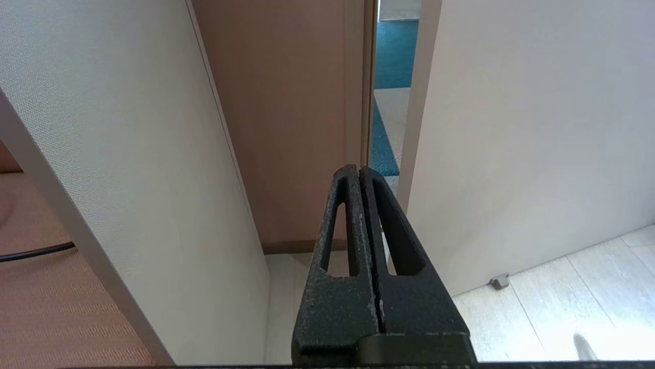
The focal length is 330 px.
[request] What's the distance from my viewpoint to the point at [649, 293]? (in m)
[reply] 0.847 m.
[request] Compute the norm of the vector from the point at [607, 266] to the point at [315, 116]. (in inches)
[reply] 35.3 in.
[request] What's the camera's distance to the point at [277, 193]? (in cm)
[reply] 91.2 cm.
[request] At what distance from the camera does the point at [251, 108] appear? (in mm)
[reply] 740 mm.
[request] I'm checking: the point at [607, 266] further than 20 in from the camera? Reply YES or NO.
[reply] YES.
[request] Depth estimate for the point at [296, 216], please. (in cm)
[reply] 97.7 cm.
